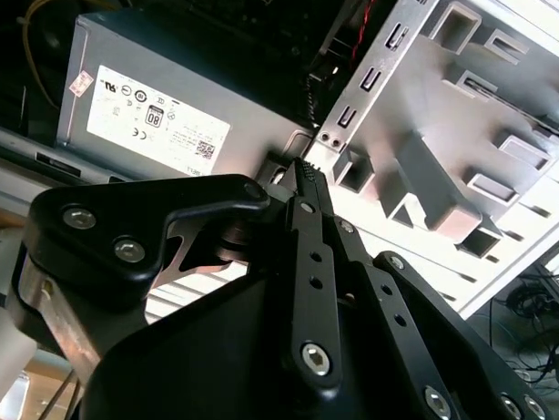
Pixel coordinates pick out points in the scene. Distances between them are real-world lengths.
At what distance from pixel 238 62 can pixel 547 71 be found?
11.16 inches

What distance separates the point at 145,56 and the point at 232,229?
12.8cm

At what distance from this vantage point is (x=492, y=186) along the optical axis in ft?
1.250

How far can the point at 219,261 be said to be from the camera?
0.114m

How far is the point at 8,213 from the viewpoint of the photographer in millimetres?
445

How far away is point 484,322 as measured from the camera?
5.435 ft

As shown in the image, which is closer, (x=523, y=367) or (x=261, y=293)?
(x=261, y=293)

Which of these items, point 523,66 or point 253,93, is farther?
point 523,66

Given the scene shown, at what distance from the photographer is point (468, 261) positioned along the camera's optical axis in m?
0.457

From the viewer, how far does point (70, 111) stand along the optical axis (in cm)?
20.7

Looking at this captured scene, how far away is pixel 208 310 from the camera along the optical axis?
76 mm

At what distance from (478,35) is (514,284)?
1569 mm

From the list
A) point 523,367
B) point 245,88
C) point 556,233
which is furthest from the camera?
point 523,367

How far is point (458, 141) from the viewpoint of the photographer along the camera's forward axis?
36.4cm

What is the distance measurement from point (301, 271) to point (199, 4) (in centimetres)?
29.4

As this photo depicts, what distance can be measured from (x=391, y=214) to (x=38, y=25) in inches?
14.85

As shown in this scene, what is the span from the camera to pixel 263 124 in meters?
0.207

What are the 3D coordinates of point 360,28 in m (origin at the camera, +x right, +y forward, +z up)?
(0.040, 0.176, 0.090)

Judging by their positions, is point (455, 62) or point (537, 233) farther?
point (537, 233)

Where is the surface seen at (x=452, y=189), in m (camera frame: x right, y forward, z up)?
(0.128, 0.266, 0.015)

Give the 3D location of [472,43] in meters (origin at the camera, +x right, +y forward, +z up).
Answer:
(0.171, 0.314, 0.147)

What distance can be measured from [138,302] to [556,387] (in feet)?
8.365

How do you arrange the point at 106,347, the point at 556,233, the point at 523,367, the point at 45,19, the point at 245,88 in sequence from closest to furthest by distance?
the point at 106,347 < the point at 245,88 < the point at 45,19 < the point at 556,233 < the point at 523,367
